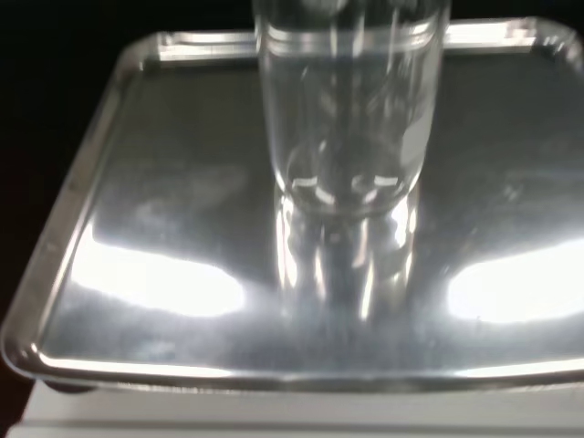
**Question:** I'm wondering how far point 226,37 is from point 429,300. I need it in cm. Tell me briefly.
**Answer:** The distance of point 429,300 from point 226,37 is about 15.8 cm.

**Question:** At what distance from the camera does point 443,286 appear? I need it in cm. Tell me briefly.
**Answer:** The camera is separated from point 443,286 by 15.7 cm.

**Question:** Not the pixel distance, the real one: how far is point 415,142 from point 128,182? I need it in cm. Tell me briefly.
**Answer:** As the crow flies, point 415,142 to point 128,182 is 10.2 cm.

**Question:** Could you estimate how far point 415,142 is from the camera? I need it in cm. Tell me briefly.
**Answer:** Judging by eye, point 415,142 is 20.0 cm from the camera.

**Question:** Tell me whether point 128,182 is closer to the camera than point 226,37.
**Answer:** Yes.

